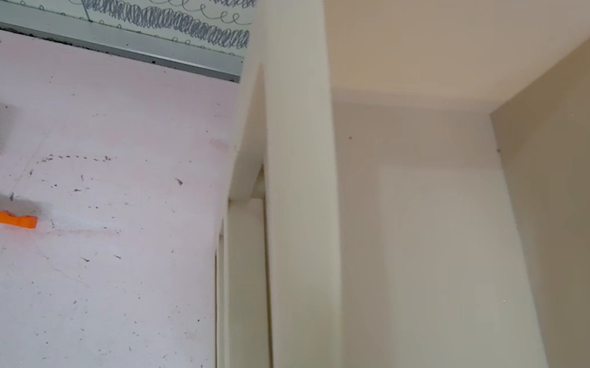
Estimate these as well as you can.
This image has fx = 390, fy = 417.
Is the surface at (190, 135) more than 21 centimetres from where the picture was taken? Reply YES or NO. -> YES
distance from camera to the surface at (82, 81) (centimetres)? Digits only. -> 35.0
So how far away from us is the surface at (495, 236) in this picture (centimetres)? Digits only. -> 16.0
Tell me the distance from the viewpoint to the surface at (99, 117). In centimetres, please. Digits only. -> 34.4
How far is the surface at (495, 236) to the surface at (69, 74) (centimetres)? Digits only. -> 35.8
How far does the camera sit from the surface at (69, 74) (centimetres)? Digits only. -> 35.0
